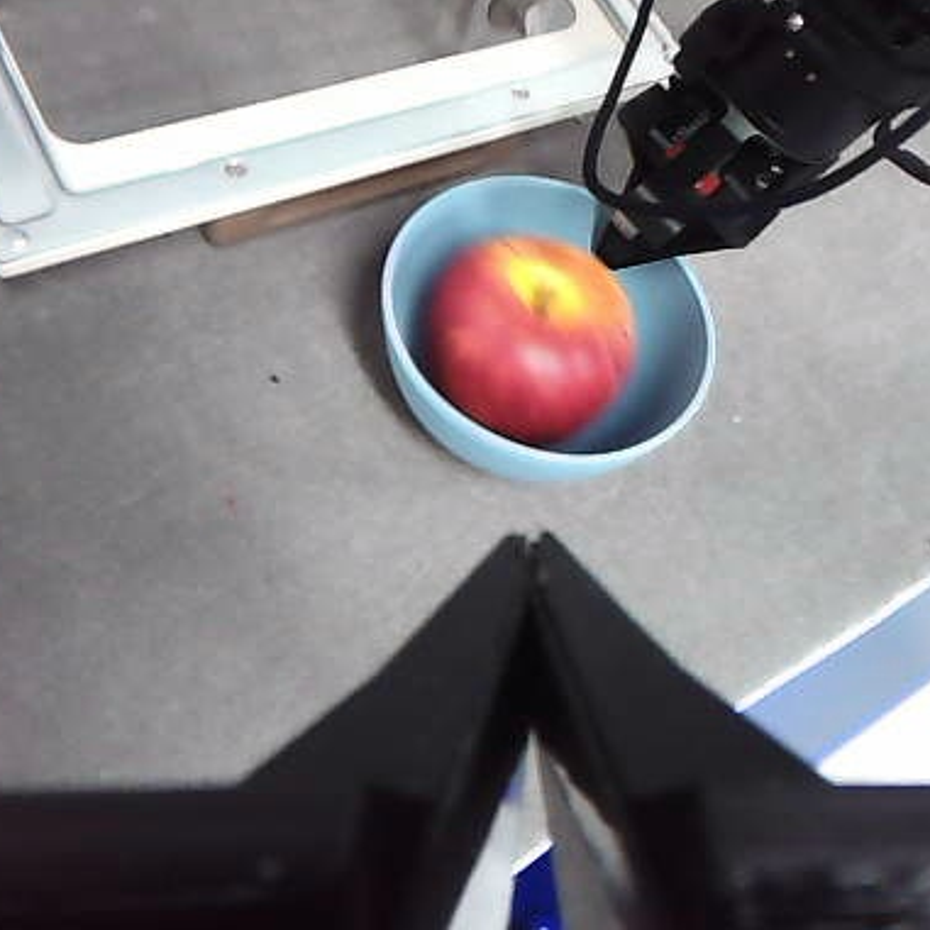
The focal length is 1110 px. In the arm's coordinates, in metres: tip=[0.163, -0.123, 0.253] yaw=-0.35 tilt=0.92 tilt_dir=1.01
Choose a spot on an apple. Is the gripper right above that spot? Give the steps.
Apple: at (528, 313)
Where the gripper would land: (314, 839)
Gap right in the image: about 0.049 m
Gap up in the image: about 0.154 m
Image right, in the arm's axes = (cos(yaw), sin(yaw)) = (cos(-0.35), sin(-0.35)) = (0.939, -0.343)
Image up, in the arm's axes = (-sin(yaw), cos(yaw)) = (0.343, 0.939)
Move = gap right * image right + gap up * image up = 0.049 * (0.939, -0.343) + 0.154 * (0.343, 0.939) = (0.099, 0.128) m
New position = tip + move = (0.163, -0.123) + (0.099, 0.128) = (0.262, 0.005) m
Distance to move = sqrt(0.099^2 + 0.128^2) = 0.162 m
Lined up (within 0.02 m)? 0.162 >= 0.02, so no
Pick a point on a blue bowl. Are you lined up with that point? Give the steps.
Blue bowl: at (674, 333)
Where the gripper would land: (314, 839)
Gap right in the image: about 0.111 m
Gap up in the image: about 0.168 m
Image right, in the arm's axes = (cos(yaw), sin(yaw)) = (cos(-0.35), sin(-0.35)) = (0.939, -0.343)
Image up, in the arm's axes = (-sin(yaw), cos(yaw)) = (0.343, 0.939)
Move = gap right * image right + gap up * image up = 0.111 * (0.939, -0.343) + 0.168 * (0.343, 0.939) = (0.162, 0.120) m
New position = tip + move = (0.163, -0.123) + (0.162, 0.120) = (0.325, -0.003) m
Distance to move = sqrt(0.162^2 + 0.120^2) = 0.202 m
Lined up (within 0.02 m)? 0.202 >= 0.02, so no
